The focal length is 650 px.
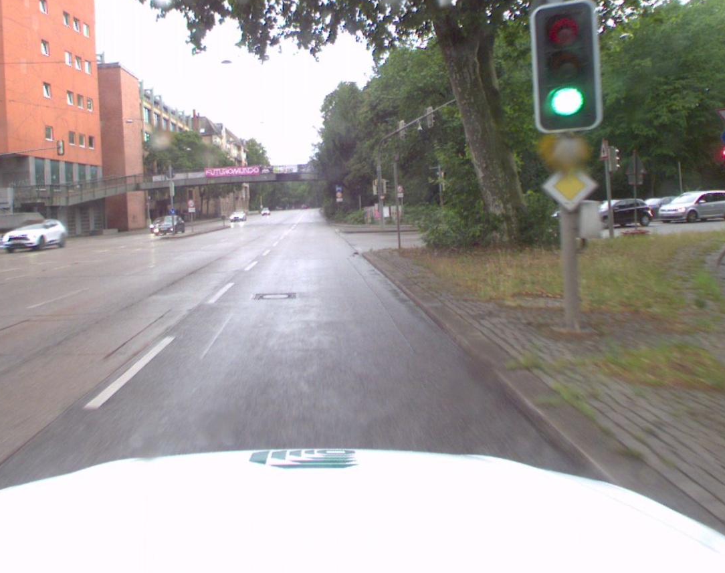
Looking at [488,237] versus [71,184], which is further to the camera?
[71,184]

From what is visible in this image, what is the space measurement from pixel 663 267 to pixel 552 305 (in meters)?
5.80

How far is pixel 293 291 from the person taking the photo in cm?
1209

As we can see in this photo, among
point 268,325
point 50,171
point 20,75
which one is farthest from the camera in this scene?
point 50,171

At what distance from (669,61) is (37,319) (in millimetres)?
55471

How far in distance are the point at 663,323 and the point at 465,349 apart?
2.38 meters

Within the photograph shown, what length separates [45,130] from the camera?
180ft

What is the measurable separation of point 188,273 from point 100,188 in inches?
1887

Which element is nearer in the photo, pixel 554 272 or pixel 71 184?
pixel 554 272

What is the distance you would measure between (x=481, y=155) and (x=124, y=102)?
207ft

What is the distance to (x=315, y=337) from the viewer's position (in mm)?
7883

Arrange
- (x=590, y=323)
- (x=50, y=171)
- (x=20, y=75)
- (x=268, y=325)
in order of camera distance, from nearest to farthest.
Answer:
(x=590, y=323) → (x=268, y=325) → (x=20, y=75) → (x=50, y=171)

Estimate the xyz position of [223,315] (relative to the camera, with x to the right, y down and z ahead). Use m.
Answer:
(-2.11, 0.41, 9.58)

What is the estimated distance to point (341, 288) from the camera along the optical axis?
1253 cm

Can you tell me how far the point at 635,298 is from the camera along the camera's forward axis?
9.66 metres

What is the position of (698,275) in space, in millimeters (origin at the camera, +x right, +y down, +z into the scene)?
(5667, -258, 11888)

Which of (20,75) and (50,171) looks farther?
(50,171)

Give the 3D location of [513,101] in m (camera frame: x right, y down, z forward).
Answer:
(4.71, -5.85, 20.72)

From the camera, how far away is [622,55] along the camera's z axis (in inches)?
2138

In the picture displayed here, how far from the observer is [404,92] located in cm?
4917

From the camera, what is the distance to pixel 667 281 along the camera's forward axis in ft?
37.5

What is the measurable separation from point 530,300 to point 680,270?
218 inches

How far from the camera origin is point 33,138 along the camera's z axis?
5295 cm
